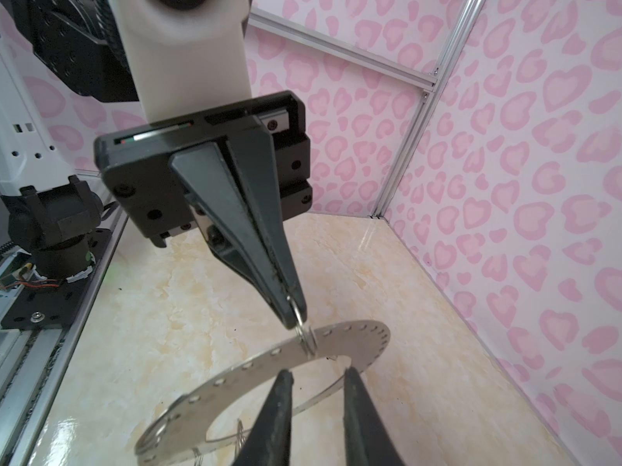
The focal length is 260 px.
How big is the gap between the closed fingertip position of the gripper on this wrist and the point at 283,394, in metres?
0.019

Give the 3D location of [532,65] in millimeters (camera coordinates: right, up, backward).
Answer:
(455, 323, -526)

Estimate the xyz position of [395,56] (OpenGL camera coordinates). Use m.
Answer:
(0.223, 0.432, -0.679)

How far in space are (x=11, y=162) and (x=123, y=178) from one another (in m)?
0.323

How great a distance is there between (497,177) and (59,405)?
80.8 cm

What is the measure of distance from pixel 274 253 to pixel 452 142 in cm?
74.0

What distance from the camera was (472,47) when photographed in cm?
65.2

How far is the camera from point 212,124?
0.124 m

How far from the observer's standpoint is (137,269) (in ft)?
1.529

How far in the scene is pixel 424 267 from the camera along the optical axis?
745mm

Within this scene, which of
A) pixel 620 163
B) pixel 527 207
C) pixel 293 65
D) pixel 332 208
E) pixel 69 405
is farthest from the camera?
pixel 332 208

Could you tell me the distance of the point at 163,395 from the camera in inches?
13.10

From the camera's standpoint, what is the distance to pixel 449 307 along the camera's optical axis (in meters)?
0.614

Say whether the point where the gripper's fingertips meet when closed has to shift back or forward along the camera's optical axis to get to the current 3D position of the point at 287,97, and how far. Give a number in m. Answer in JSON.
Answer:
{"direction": "forward", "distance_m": 0.050}

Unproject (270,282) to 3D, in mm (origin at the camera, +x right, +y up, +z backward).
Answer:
(-15, -18, -102)

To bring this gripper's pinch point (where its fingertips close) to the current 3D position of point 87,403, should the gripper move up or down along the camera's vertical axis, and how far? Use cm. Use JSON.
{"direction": "down", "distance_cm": 13.4}

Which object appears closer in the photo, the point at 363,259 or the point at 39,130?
the point at 39,130

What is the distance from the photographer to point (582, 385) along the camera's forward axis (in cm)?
42.3

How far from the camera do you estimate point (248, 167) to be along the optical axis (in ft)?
0.378

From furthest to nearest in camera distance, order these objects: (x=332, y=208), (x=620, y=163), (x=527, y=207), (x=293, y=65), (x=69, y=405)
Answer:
(x=332, y=208) > (x=293, y=65) > (x=527, y=207) > (x=620, y=163) > (x=69, y=405)

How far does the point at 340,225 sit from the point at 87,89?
635 mm

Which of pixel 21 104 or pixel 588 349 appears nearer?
pixel 21 104

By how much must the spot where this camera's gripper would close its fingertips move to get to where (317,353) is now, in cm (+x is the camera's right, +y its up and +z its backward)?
(0.1, 0.3, -1.7)

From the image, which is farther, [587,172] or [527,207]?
[527,207]

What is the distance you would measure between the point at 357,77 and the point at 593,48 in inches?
17.65

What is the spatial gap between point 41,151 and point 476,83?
83.7 cm

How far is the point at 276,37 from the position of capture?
1.956ft
